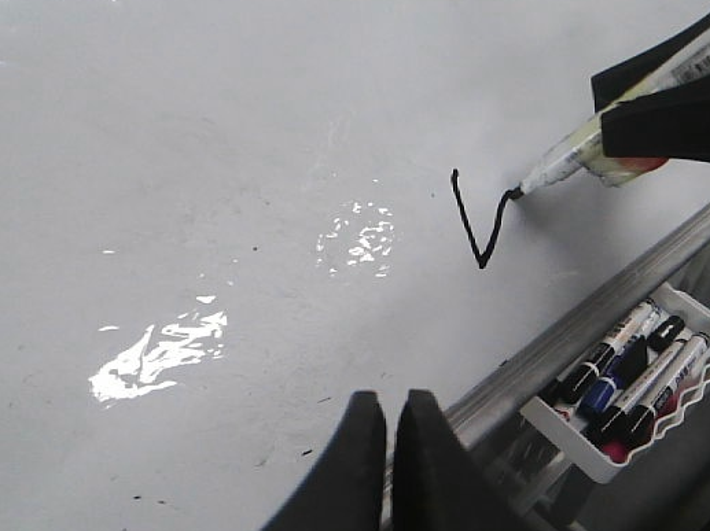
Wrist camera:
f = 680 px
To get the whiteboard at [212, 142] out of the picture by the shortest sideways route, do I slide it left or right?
Left.
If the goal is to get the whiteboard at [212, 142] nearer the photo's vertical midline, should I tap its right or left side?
Left.
